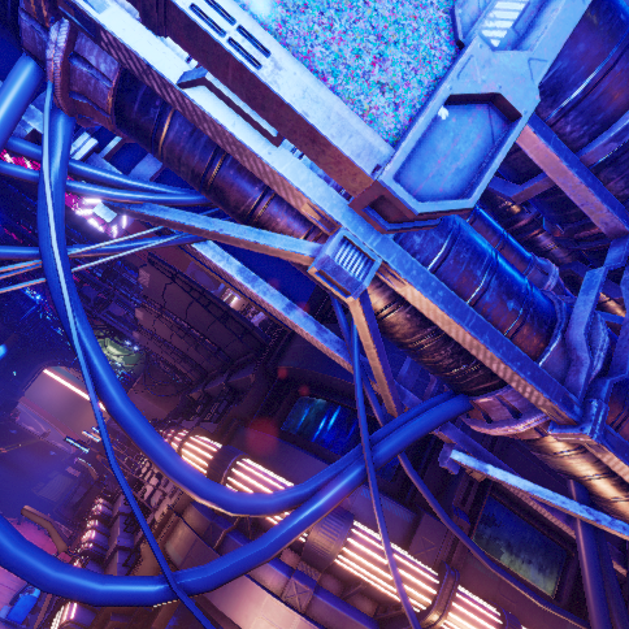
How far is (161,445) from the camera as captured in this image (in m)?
3.24

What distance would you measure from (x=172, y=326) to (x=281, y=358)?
706 centimetres

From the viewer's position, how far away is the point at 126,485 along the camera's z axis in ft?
9.11

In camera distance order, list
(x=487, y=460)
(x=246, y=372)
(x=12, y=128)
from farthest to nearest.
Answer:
(x=246, y=372) → (x=487, y=460) → (x=12, y=128)

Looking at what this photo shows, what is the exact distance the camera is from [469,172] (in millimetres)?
2499

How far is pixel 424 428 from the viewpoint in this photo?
4.08m

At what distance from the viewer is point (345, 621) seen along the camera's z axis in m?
6.82

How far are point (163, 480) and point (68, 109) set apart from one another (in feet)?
41.5

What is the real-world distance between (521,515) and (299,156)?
9.35 meters

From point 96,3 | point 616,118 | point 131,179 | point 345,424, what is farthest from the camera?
point 345,424

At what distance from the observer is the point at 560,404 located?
11.5 ft

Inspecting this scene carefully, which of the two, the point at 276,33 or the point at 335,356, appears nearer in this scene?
the point at 276,33

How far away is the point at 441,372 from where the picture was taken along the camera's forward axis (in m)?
4.29

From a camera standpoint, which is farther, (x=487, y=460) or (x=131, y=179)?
(x=487, y=460)

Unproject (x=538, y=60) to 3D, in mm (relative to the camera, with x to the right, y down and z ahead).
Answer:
(1282, -1449, 2602)

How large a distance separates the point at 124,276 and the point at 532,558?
3146 centimetres

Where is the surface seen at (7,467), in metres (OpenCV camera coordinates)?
(-27.89, 13.89, 35.16)

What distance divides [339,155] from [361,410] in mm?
2302

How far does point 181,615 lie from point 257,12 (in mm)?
9628

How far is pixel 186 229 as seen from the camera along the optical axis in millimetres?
3720

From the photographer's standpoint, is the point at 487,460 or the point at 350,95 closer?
the point at 350,95

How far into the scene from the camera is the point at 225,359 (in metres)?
16.1

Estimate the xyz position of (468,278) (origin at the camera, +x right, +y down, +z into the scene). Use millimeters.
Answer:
(1340, -295, 3772)
